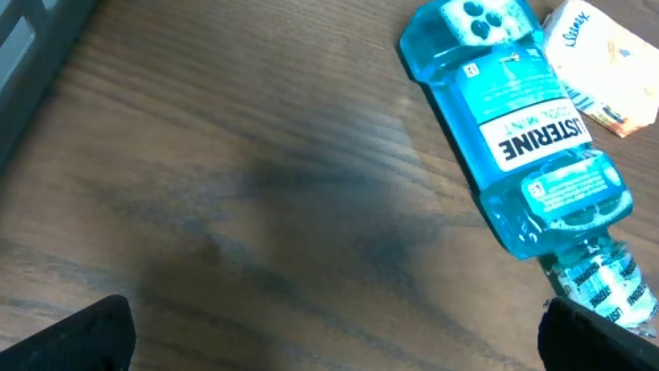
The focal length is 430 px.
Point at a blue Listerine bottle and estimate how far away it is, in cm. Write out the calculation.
Position in the image: (555, 193)
Edge pixels: (480, 198), (590, 139)
Size in the image = √((590 − 480)² + (198 − 139)²) = 125 px
Real size ≈ 5.7 cm
Distance from the camera = focal length × real size ÷ size in the image = 430 × 5.7 ÷ 125 = 19.6 cm
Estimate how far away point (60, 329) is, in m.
0.078
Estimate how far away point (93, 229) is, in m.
0.177
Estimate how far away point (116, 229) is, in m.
0.179
